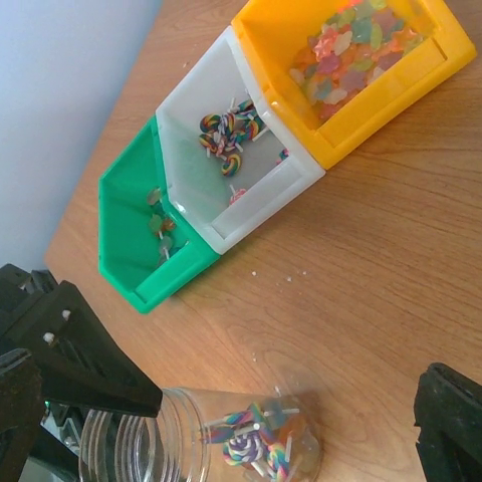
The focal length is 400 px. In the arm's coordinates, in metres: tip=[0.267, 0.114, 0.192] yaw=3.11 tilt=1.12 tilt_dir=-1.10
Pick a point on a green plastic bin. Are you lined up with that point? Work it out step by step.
Green plastic bin: at (130, 255)
Where the gripper would land if it went straight down: (470, 411)
Gap right in the image ≈ -0.292 m
Gap up in the image ≈ 0.164 m
Image right, in the arm's axes = (cos(yaw), sin(yaw)) = (cos(3.11), sin(3.11)) = (-1.000, 0.032)
Image up, in the arm's axes = (-sin(yaw), cos(yaw)) = (-0.032, -1.000)
Move = gap right * image right + gap up * image up = -0.292 * (-1.000, 0.032) + 0.164 * (-0.032, -1.000) = (0.287, -0.173) m
New position = tip + move = (0.267, 0.114) + (0.287, -0.173) = (0.554, -0.059) m
Length of the move = sqrt(0.287^2 + (-0.173)^2) = 0.335 m
Lined up (within 0.02 m)? 0.335 >= 0.02, so no
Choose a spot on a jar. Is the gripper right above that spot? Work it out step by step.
Jar: at (208, 436)
Where the gripper would land if it went straight down: (470, 411)
Gap right in the image ≈ -0.099 m
Gap up in the image ≈ -0.014 m
Image right, in the arm's axes = (cos(yaw), sin(yaw)) = (cos(3.11), sin(3.11)) = (-1.000, 0.032)
Image up, in the arm's axes = (-sin(yaw), cos(yaw)) = (-0.032, -1.000)
Move = gap right * image right + gap up * image up = -0.099 * (-1.000, 0.032) + (-0.014) * (-0.032, -1.000) = (0.099, 0.011) m
New position = tip + move = (0.267, 0.114) + (0.099, 0.011) = (0.366, 0.125) m
Length of the move = sqrt(0.099^2 + 0.011^2) = 0.100 m
Lined up (within 0.02 m)? 0.100 >= 0.02, so no
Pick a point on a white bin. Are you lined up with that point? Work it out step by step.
White bin: at (221, 77)
Where the gripper would land if it went straight down: (470, 411)
Gap right in the image ≈ -0.142 m
Gap up in the image ≈ 0.316 m
Image right, in the arm's axes = (cos(yaw), sin(yaw)) = (cos(3.11), sin(3.11)) = (-1.000, 0.032)
Image up, in the arm's axes = (-sin(yaw), cos(yaw)) = (-0.032, -1.000)
Move = gap right * image right + gap up * image up = -0.142 * (-1.000, 0.032) + 0.316 * (-0.032, -1.000) = (0.132, -0.321) m
New position = tip + move = (0.267, 0.114) + (0.132, -0.321) = (0.399, -0.207) m
Length of the move = sqrt(0.132^2 + (-0.321)^2) = 0.347 m
Lined up (within 0.02 m)? 0.347 >= 0.02, so no
